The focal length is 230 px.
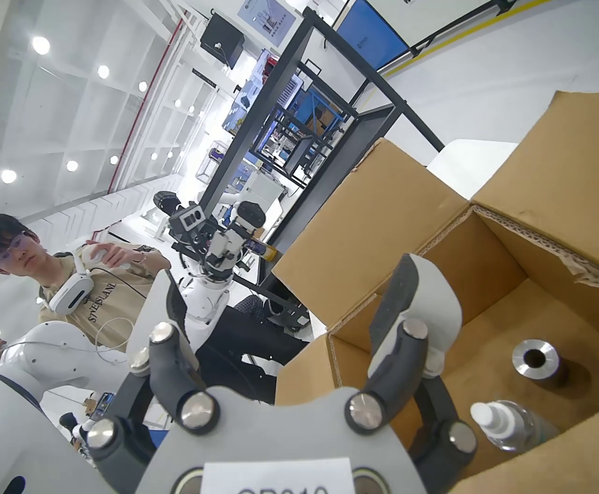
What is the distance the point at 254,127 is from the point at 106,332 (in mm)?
848

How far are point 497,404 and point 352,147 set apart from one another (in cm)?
80.5

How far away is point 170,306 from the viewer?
0.094 meters

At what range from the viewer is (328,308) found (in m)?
0.303

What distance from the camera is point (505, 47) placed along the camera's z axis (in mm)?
1435

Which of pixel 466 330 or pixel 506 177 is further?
pixel 466 330

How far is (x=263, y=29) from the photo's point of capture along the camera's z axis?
9.768 feet

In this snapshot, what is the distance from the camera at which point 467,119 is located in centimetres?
145.4

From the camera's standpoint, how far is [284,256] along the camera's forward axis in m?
0.313

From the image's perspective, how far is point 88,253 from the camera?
0.855 metres

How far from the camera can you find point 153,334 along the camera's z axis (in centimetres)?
7.9

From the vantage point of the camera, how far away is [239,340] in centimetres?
93.3

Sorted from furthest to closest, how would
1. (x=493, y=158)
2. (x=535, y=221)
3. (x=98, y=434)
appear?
(x=493, y=158), (x=535, y=221), (x=98, y=434)

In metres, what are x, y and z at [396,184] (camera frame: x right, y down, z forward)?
(0.112, -0.069, 0.243)

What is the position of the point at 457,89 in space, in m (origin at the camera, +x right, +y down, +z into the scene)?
(1.342, -1.304, 1.703)

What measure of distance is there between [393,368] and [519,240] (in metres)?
0.210

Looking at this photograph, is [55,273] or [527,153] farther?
[55,273]

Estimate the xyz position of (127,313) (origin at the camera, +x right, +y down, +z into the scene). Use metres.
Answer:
(-0.595, 0.233, 0.804)

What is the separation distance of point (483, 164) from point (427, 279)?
504mm

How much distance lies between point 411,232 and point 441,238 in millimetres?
31

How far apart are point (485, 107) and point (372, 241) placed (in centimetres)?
184.4

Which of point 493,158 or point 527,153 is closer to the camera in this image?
point 527,153

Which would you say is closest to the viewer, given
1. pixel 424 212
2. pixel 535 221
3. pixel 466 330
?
pixel 535 221
